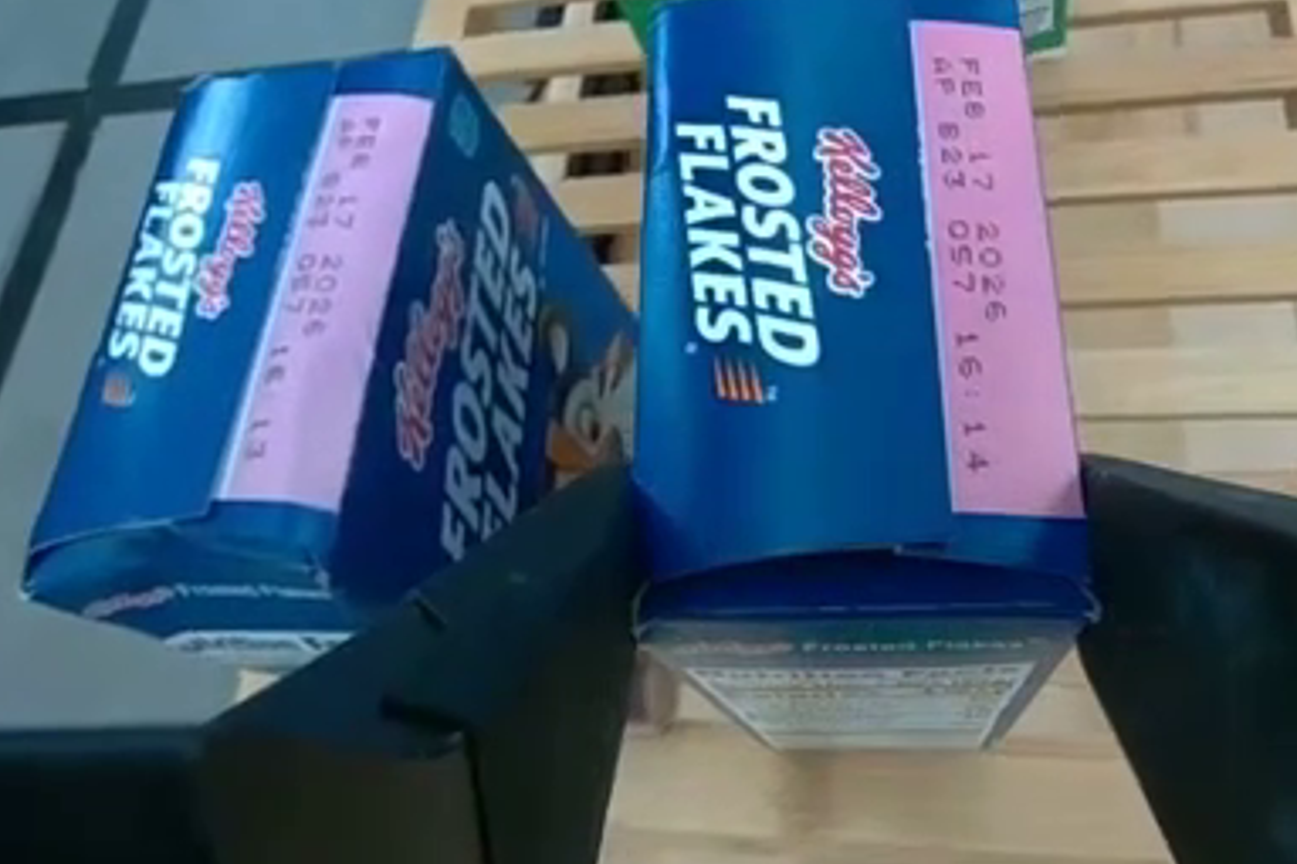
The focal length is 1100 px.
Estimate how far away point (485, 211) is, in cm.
15.2
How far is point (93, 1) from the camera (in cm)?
187.9
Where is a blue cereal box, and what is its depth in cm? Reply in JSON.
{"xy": [858, 347], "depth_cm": 9.9}
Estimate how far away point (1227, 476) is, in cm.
22.2
